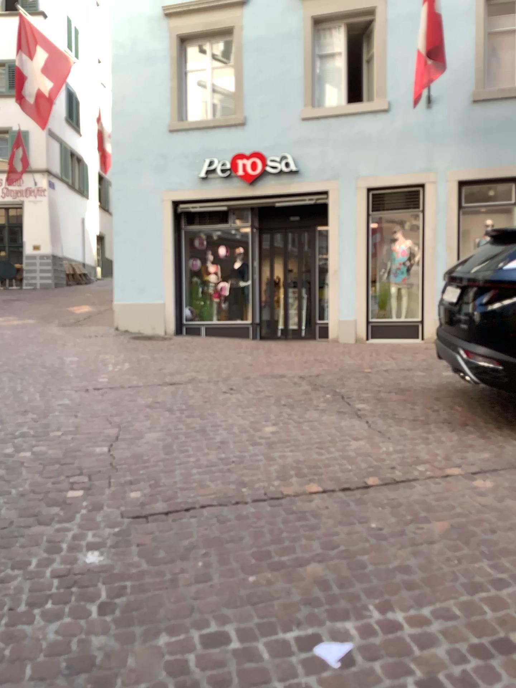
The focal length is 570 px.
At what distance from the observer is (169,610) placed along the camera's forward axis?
86.7 inches

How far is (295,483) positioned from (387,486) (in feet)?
1.76

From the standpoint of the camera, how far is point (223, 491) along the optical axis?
3.29 meters

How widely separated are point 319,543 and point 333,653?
2.52 feet

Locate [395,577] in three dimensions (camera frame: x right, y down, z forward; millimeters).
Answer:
(572, 992, 2387)

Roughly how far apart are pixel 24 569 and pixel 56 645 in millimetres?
565

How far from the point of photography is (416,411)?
4836 millimetres

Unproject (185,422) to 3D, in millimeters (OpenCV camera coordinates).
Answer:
(-593, 643, 4566)

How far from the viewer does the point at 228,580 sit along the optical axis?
2.40 m

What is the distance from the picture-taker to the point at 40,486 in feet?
11.0

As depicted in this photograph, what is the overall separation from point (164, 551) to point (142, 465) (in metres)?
1.09

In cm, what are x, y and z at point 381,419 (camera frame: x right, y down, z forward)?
(100, 63, 463)

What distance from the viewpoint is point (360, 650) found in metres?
1.96

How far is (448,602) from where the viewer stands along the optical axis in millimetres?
2209

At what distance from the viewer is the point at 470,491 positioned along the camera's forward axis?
3232 mm

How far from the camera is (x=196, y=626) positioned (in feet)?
6.88
